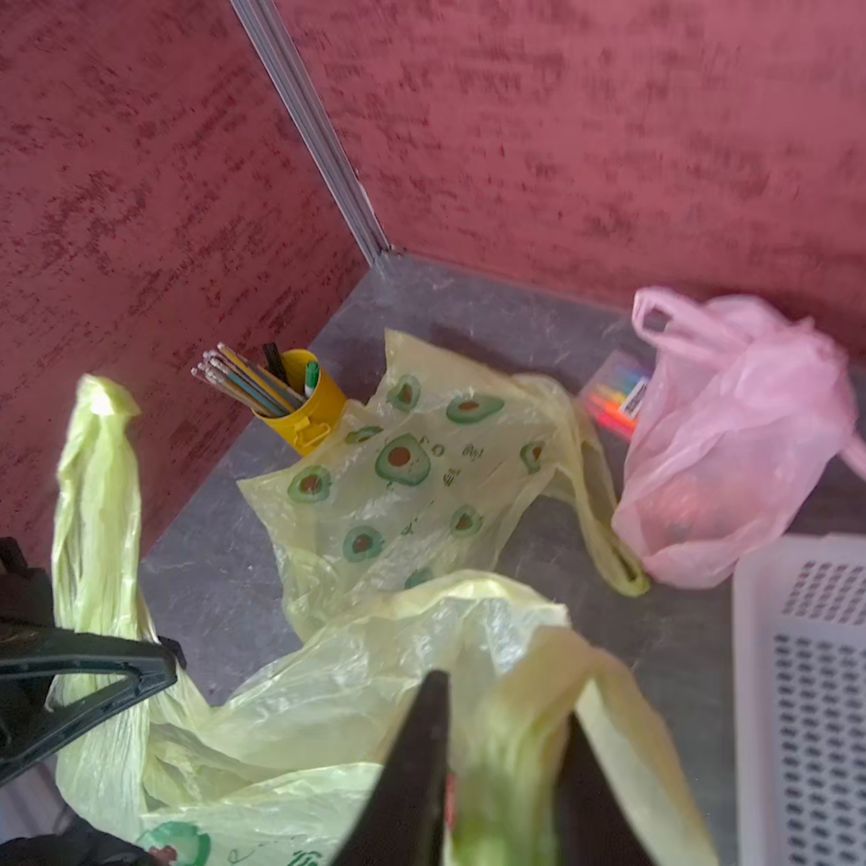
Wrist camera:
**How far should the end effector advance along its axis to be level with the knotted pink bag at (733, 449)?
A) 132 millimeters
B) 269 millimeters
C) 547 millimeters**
B)

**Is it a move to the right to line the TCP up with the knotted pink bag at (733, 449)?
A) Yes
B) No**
A)

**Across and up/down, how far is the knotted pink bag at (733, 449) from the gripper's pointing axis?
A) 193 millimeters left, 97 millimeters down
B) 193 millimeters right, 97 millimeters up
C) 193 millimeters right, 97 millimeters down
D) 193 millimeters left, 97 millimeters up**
C)

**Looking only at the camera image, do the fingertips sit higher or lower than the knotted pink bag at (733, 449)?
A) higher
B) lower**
B)

